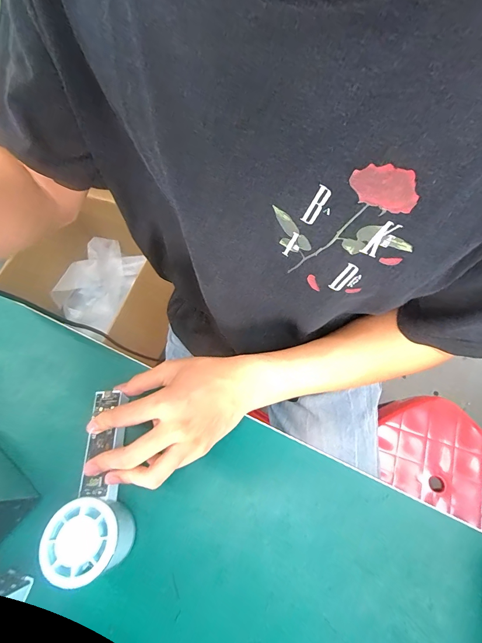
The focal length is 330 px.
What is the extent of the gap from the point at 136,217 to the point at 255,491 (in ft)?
1.062

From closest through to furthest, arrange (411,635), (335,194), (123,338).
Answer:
1. (335,194)
2. (411,635)
3. (123,338)

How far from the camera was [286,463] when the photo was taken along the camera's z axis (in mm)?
329

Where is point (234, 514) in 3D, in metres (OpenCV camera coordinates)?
(-0.006, 0.184, 0.314)

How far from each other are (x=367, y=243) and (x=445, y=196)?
0.162 feet

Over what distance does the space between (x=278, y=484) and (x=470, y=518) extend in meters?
0.447

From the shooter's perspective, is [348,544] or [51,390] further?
[51,390]

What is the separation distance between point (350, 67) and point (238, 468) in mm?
321

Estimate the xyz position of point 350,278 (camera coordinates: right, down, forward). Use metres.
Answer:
(0.082, -0.032, 0.246)

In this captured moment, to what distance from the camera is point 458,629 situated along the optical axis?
0.273 meters

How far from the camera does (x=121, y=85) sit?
22.0 centimetres

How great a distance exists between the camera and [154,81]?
0.199 meters

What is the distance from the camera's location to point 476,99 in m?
0.147

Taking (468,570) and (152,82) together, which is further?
(468,570)

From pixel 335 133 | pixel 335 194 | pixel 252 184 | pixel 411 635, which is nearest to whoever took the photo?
pixel 335 133

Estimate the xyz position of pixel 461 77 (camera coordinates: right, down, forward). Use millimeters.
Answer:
(95, -105, 142)

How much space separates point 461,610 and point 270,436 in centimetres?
20.9

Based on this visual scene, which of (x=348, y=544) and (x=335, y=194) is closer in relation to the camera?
(x=335, y=194)

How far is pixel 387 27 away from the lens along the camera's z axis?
13.5 centimetres

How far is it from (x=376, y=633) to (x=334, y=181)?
13.97 inches

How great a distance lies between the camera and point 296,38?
0.483 ft

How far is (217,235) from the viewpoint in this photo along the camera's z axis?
279 mm

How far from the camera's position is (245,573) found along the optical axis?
294 mm
